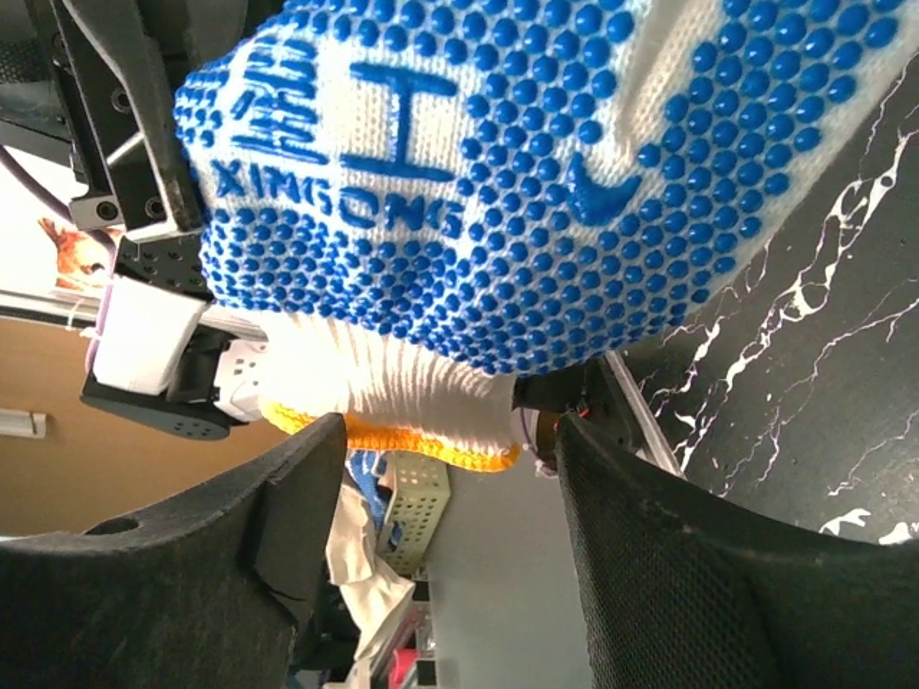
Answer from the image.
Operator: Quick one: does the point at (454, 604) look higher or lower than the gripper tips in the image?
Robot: lower
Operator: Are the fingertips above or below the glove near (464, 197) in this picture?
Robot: below
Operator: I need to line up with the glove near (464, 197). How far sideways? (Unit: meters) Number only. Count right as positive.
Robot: 0.003
